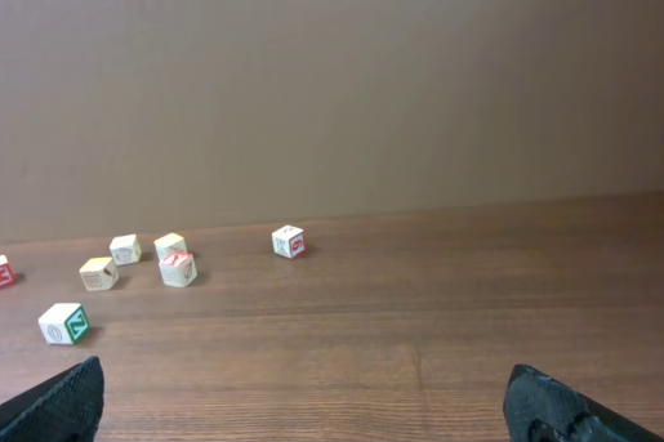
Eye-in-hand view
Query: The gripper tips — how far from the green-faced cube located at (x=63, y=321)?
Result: approximately 0.395 m
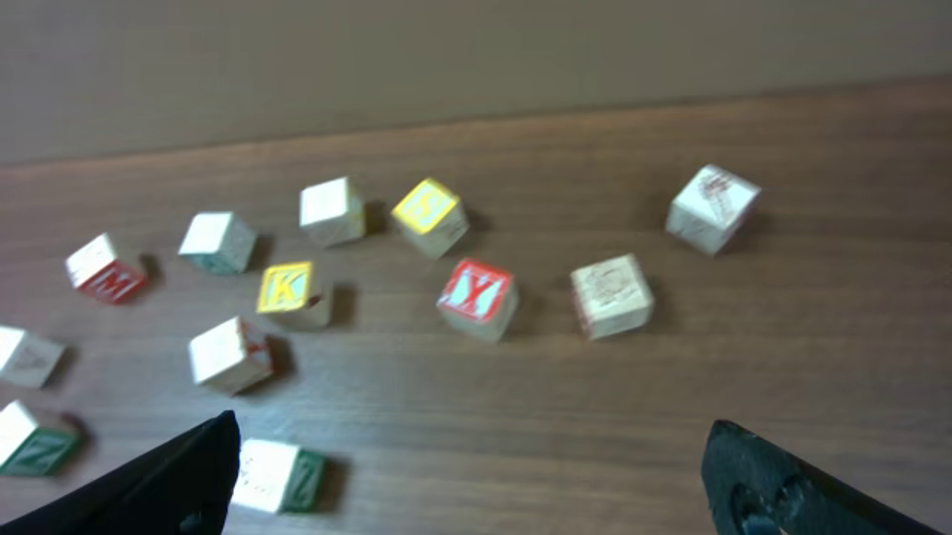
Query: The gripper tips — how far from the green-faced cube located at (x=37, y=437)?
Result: approximately 0.309 m
